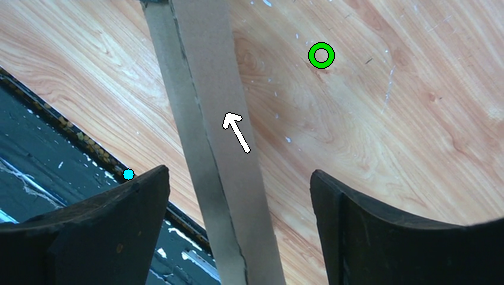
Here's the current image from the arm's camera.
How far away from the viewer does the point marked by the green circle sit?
23.1 cm.
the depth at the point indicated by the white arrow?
11.7 cm.
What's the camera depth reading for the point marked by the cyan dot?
26.8 cm.
